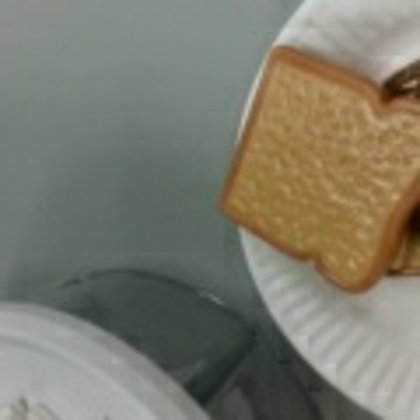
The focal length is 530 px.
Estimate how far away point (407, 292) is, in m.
0.250
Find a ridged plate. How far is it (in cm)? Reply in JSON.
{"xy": [369, 344], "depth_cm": 25.3}
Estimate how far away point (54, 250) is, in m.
0.353
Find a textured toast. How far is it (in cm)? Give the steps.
Pixel: (323, 169)
Edges: (293, 255), (363, 79)
Size in the image = sqrt((363 - 293)**2 + (255 - 79)**2) = 189 px
Actual size ~ 7.7 cm
Distance = focal length * actual size / size in the image = 530 * 7.7 / 189 = 21.6 cm
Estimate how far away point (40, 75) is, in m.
0.327
